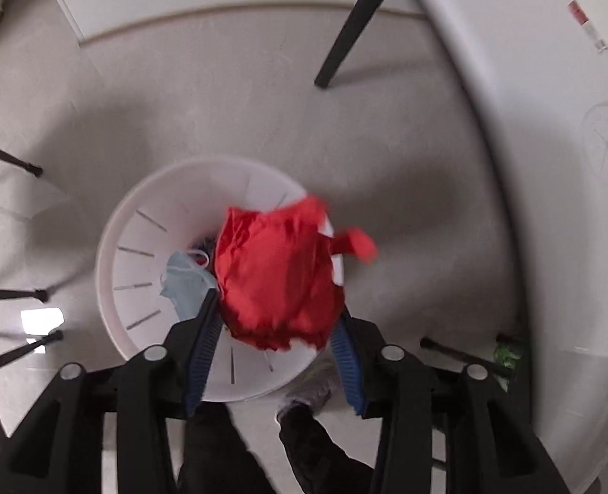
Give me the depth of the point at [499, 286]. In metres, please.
1.026 metres
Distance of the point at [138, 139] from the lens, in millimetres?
761 millimetres
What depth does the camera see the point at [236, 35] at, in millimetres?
872 millimetres
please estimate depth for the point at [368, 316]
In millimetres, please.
872 millimetres
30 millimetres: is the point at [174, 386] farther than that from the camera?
yes
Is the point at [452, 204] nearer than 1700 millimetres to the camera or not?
yes
